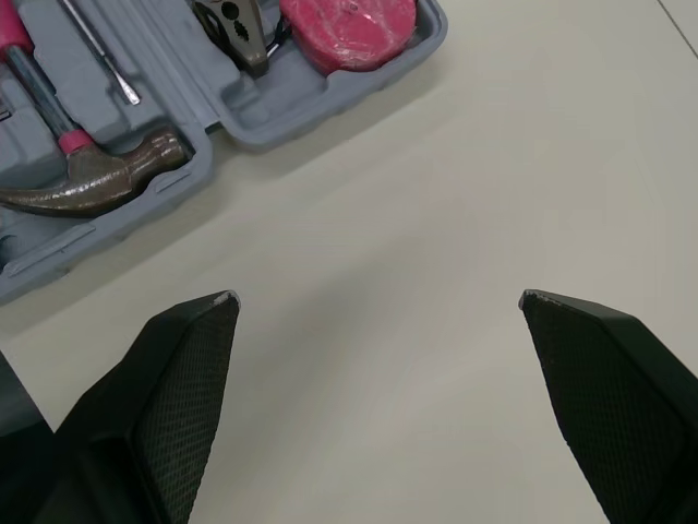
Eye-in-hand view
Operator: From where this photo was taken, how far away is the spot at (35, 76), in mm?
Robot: 178 mm.
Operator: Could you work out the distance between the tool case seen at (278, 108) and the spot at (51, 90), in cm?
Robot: 9.5 cm.
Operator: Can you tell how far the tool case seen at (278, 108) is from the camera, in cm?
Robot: 19.6 cm.
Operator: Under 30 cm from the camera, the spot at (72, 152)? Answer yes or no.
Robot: Yes.
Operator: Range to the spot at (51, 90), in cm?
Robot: 17.9 cm.
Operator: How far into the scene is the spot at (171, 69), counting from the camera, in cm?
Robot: 18.3 cm.
